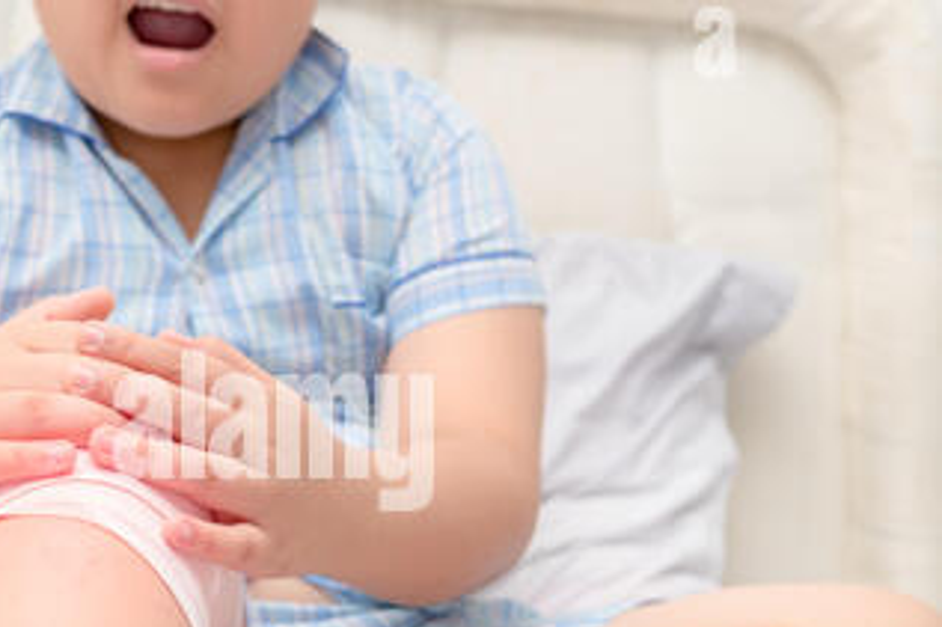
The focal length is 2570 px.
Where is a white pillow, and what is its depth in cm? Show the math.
Location: (640, 420)
Endpoints: (601, 607), (673, 248)
Size in pixels = sqrt((673 - 601)**2 + (607 - 248)**2) = 366 px
Physical size ~ 21.9 cm
Depth = focal length * physical size / size in pixels = 2570 * 21.9 / 366 = 153.8 cm
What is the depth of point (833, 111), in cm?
164.5
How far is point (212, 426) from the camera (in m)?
1.104
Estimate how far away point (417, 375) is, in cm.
128.6
